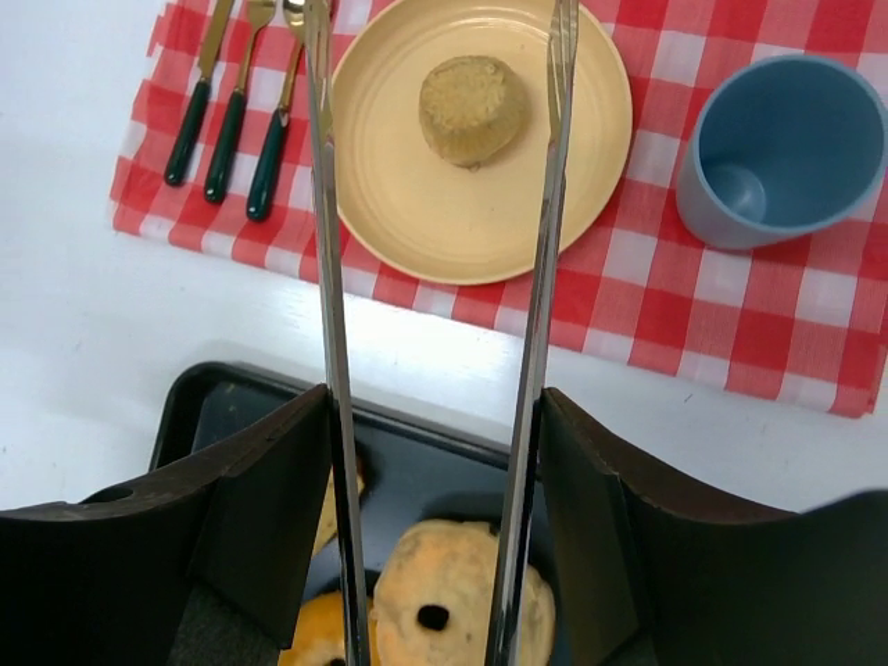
The distance from the fingertips to the bagel at 473,97 is 228 millimetres.
The left-right offset of the red-checked cloth at 781,322 with respect to the end effector is 196 millimetres to the right.
Depth-wise, along the approach, the tan plate at 446,222 lies in front of the fingers by 205 millimetres.
To be level with the red-checked cloth at 781,322, the gripper must still advance 127 millimetres.
